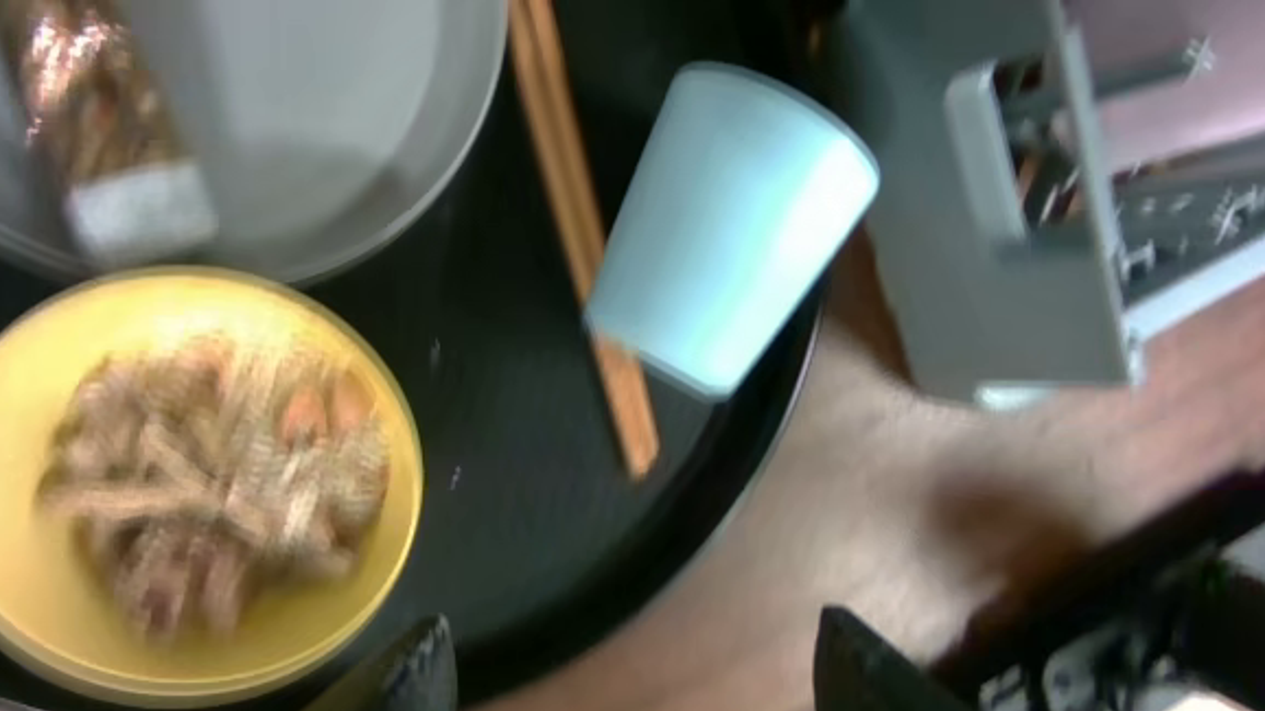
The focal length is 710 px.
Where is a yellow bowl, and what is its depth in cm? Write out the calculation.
Pixel: (18, 572)
Endpoints: (180, 267), (180, 705)
Apparent span = 705 − 267 = 438 px
Real span ≈ 12.4 cm
Distance = focal length × real span / apparent span = 710 × 12.4 / 438 = 20.1 cm
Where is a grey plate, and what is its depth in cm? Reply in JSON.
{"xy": [329, 95], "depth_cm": 23.6}
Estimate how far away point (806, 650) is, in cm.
32.4
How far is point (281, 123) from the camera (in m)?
0.233
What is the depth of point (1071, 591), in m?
0.364
